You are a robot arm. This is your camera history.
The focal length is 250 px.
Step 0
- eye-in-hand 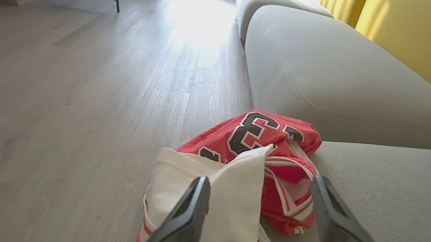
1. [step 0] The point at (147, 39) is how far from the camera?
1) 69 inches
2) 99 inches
1
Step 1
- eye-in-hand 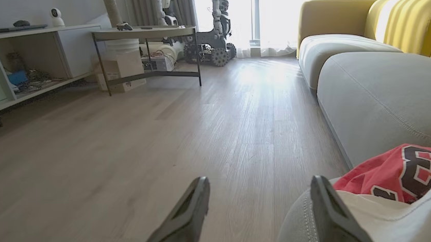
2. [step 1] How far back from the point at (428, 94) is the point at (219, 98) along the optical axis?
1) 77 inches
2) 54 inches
2
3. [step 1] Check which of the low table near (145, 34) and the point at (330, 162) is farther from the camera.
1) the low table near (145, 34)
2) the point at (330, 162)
1
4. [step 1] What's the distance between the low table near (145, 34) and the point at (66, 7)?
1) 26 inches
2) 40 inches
2
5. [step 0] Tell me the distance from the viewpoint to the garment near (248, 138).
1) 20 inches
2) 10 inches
2
